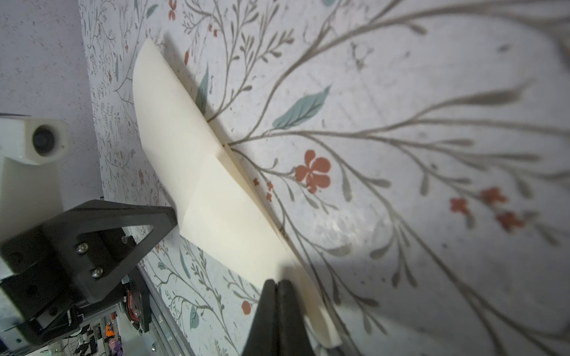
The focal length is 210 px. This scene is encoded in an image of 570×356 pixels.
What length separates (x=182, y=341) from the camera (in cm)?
21.9

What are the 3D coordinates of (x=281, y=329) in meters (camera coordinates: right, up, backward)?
(-0.001, -0.045, -0.069)

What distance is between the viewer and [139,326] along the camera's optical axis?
1.224 feet

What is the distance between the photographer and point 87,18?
0.359 m

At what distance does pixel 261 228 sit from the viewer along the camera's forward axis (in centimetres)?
10.2

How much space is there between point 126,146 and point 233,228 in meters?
0.252

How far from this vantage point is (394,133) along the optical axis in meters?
0.060

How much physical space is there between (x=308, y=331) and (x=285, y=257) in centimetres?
3.0

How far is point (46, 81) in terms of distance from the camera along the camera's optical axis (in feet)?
1.462

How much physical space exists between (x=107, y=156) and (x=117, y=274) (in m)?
0.333

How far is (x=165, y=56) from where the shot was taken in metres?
0.155

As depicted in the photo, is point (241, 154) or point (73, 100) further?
point (73, 100)

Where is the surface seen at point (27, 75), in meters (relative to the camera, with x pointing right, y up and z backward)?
(-0.541, 0.201, -0.426)

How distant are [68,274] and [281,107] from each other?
194 millimetres

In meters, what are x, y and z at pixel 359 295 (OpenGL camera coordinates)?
(0.025, -0.037, -0.074)

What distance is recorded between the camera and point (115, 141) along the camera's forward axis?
0.322 metres

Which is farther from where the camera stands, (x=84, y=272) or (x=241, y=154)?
(x=84, y=272)

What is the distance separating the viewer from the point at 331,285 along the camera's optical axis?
3.22 inches

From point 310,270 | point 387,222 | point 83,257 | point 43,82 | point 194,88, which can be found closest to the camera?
point 387,222

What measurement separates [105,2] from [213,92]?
28.8 centimetres

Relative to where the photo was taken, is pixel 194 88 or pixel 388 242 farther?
pixel 194 88

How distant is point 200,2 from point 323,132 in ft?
0.349

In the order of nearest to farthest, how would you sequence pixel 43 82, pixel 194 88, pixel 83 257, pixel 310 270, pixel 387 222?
pixel 387 222 < pixel 310 270 < pixel 194 88 < pixel 83 257 < pixel 43 82
